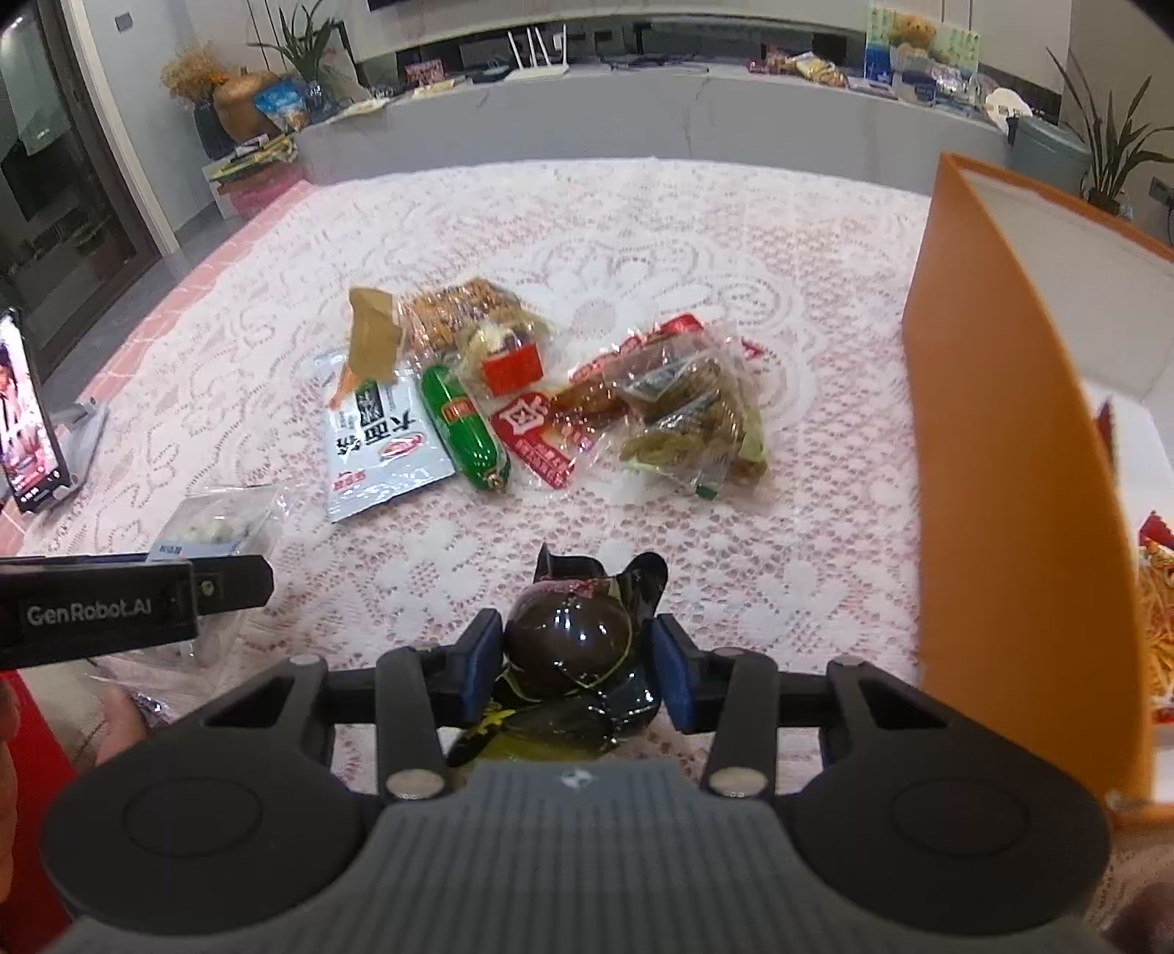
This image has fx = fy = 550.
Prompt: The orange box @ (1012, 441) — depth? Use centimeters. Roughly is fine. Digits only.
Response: 12

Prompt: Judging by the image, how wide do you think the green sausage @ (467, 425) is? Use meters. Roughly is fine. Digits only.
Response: 0.02

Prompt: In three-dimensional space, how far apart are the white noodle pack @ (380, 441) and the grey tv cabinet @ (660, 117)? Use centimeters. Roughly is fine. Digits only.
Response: 155

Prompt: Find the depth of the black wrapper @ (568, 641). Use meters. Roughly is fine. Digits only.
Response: 0.13

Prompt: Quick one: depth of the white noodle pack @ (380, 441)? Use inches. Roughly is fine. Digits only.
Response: 10

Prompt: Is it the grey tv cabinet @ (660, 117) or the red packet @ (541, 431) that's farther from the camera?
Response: grey tv cabinet

